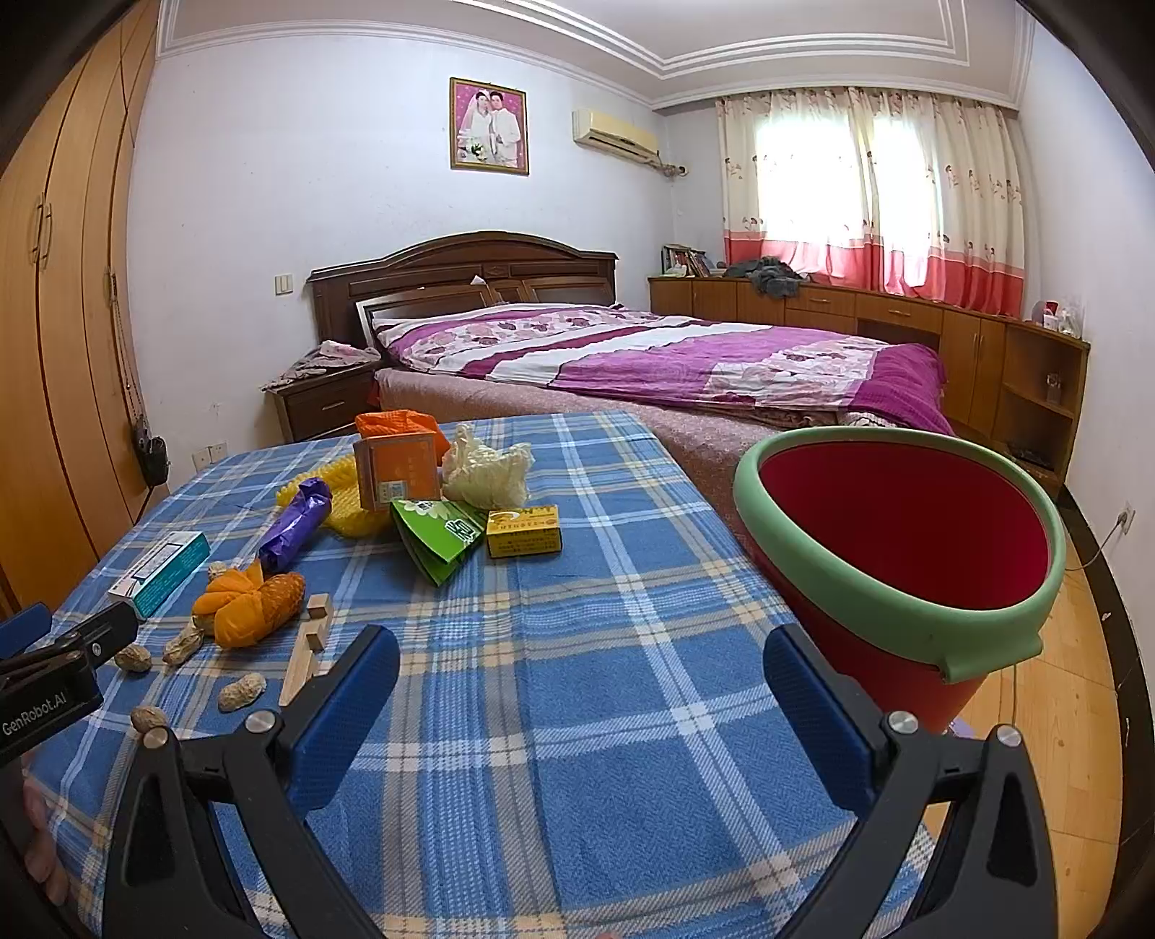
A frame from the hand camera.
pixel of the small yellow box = column 525, row 531
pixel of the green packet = column 433, row 539
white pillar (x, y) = not in this picture
